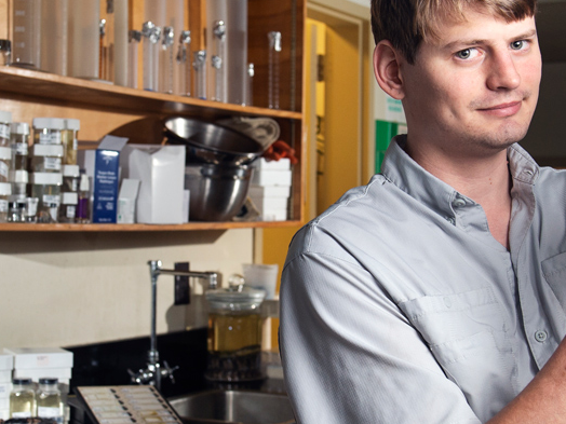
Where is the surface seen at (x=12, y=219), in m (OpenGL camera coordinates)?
(-0.61, -0.02, -2.17)

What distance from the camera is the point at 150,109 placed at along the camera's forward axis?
109 inches

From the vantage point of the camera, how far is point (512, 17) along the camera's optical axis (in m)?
1.05

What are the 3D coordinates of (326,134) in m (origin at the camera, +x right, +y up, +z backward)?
(0.20, 0.36, -4.47)

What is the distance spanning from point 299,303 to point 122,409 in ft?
4.41

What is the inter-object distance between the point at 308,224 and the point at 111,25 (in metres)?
1.76

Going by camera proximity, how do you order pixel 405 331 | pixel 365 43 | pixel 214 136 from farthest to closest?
pixel 365 43 → pixel 214 136 → pixel 405 331

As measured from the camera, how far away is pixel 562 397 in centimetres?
85

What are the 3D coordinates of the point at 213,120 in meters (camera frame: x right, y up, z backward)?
(-0.21, 0.27, -2.90)

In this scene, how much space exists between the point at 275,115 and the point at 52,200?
35.7 inches

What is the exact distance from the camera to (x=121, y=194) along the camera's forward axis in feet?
8.07

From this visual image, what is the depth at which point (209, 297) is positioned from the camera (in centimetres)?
300

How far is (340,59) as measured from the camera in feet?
14.3

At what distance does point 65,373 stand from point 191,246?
0.99 meters

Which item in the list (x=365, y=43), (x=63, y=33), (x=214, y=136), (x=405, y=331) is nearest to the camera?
(x=405, y=331)

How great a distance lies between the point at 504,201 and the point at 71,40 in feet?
4.63

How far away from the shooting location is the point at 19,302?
99.6 inches

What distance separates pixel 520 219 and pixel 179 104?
1.61 meters

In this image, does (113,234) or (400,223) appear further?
(113,234)

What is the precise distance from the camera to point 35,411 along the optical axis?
2.21 metres

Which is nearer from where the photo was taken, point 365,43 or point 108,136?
point 108,136

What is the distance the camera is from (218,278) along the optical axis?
2.93m

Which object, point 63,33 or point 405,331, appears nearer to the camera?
point 405,331
